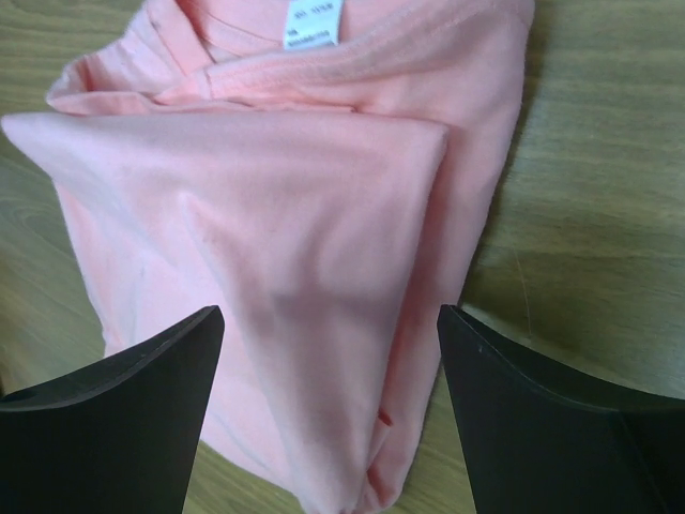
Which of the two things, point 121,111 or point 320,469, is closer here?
point 320,469

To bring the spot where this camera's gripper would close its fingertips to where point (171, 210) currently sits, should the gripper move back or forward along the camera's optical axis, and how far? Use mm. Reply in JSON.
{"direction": "forward", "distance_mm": 31}

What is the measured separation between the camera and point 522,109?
0.132 metres

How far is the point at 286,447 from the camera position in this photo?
16.8 cm

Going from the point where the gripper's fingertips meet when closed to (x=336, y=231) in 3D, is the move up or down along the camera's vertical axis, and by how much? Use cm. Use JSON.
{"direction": "up", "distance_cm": 2.9}

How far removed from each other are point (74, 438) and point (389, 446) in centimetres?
14.7

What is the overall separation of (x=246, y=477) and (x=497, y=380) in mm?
236

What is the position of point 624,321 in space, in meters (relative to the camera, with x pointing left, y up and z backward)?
(-0.088, -0.020, -0.131)

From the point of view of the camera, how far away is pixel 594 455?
56mm

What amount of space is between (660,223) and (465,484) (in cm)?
13.0

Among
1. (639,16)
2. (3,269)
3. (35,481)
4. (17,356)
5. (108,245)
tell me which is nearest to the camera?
(35,481)

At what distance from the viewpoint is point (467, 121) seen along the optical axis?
0.135 metres

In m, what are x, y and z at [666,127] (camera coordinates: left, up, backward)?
(-0.088, 0.036, -0.114)

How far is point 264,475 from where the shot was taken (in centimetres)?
20.9

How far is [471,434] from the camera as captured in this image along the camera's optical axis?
0.366ft

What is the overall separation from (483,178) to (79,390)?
12.5 cm

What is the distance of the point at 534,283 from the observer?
0.143 meters

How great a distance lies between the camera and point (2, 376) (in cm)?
53.3

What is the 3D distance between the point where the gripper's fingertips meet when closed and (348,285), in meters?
0.013

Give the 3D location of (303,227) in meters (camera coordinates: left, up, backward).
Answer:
(0.015, 0.011, -0.152)

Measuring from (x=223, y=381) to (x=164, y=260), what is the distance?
0.065 metres

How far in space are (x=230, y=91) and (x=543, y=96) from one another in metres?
0.126

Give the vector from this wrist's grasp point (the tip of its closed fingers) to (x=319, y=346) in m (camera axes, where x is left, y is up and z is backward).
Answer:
(0.004, -0.013, -0.011)

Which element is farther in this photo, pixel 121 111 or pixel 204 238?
pixel 121 111

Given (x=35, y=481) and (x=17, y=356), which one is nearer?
(x=35, y=481)

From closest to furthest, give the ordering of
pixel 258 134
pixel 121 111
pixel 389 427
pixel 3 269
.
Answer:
1. pixel 258 134
2. pixel 389 427
3. pixel 121 111
4. pixel 3 269

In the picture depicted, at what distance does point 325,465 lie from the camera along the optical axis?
0.165 m
